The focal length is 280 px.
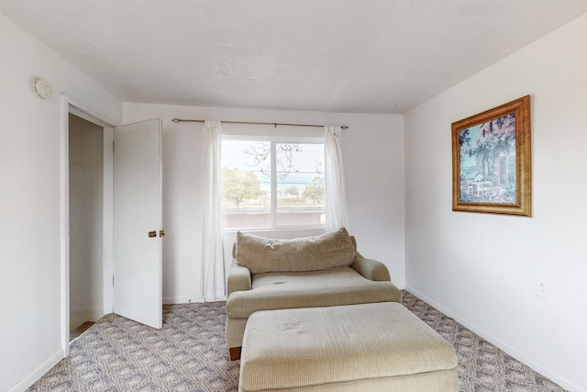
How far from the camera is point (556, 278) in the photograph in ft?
6.31

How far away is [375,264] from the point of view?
2723mm

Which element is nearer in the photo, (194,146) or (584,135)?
(584,135)

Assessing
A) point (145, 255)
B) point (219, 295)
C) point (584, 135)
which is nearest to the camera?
point (584, 135)

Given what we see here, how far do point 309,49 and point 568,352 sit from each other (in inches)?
107

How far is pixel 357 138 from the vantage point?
3764 millimetres

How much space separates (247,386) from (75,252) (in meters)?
2.80

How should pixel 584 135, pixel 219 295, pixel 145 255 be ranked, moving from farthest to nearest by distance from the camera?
pixel 219 295 → pixel 145 255 → pixel 584 135

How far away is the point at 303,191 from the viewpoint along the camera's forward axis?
3.72 m

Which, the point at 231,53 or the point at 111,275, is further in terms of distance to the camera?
the point at 111,275

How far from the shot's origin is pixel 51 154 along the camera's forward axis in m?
2.11

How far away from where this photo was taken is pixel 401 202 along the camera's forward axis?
3.84 metres

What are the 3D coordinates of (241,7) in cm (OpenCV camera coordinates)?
(-30, -109, 164)

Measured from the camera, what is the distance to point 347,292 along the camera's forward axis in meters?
2.34

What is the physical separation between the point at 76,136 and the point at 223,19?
8.06ft

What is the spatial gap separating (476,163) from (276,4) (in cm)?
213

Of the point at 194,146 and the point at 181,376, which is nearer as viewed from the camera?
the point at 181,376

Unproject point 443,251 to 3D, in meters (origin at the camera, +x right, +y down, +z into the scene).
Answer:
(1.61, 0.59, 3.04)

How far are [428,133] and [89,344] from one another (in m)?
3.95

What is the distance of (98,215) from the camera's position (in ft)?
9.96

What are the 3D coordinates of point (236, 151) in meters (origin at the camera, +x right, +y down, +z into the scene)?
(-0.72, -0.55, 3.57)

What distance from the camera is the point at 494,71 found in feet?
7.75

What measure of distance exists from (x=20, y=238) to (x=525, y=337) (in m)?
3.61
